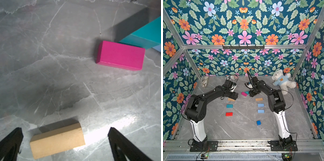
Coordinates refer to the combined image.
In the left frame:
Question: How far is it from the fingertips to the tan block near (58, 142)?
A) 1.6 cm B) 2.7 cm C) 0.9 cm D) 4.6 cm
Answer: D) 4.6 cm

